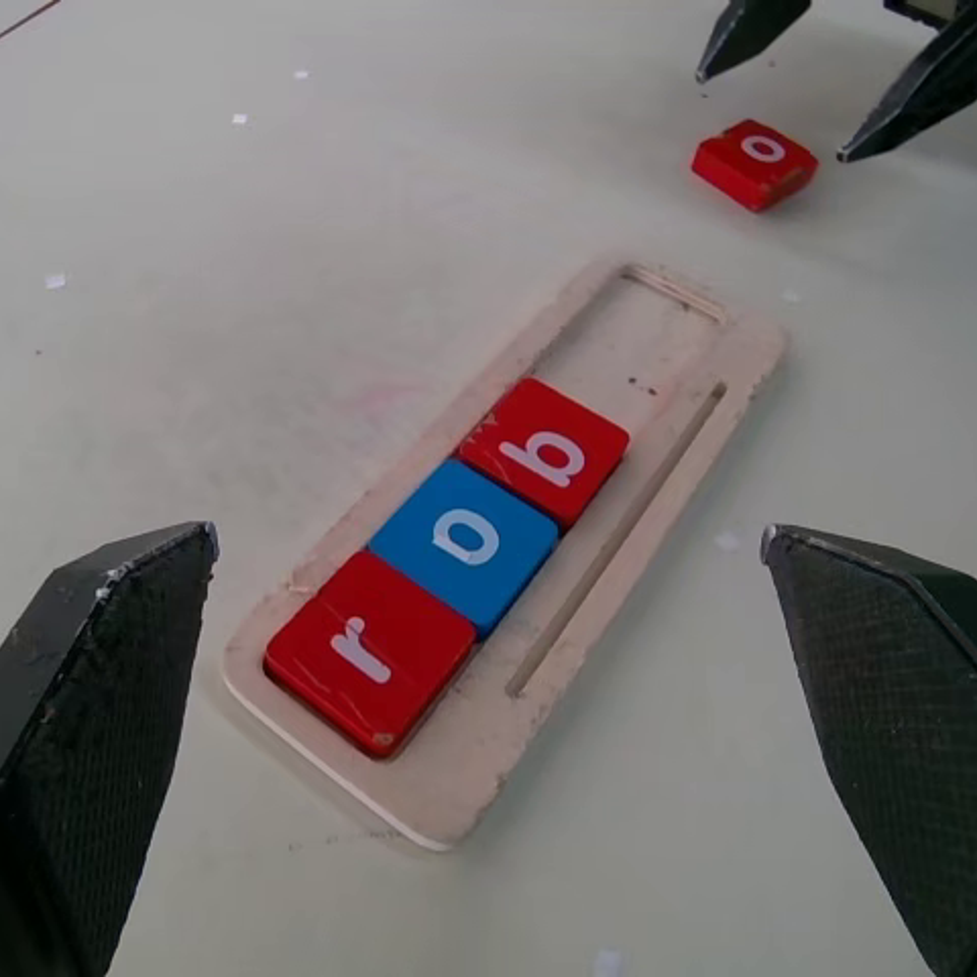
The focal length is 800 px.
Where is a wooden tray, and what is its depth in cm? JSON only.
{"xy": [629, 340], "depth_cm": 22.1}
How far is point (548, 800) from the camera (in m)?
0.151
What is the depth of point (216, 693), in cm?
15.7
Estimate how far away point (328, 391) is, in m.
0.204
